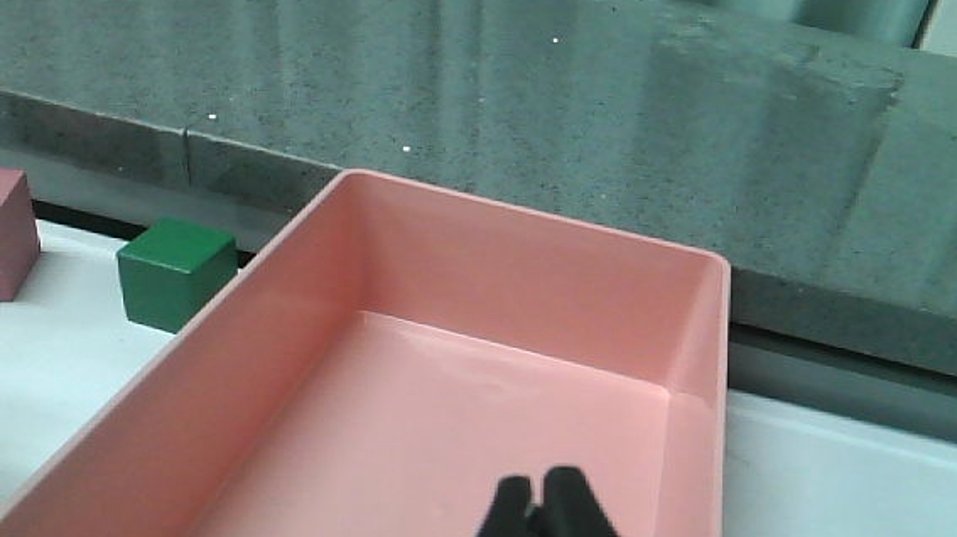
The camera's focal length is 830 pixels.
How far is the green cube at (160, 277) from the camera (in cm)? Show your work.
Physical span ~ 7.0 cm
Edge pixels: (126, 311), (210, 230)
Span in pixels = sqrt((210 - 126)**2 + (311 - 230)**2) = 117 px
Distance from the camera = focal length * physical span / span in pixels = 830 * 7.0 / 117 = 49.7 cm
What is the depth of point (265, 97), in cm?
59.1
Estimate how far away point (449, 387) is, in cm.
50.8
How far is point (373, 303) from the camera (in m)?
0.554
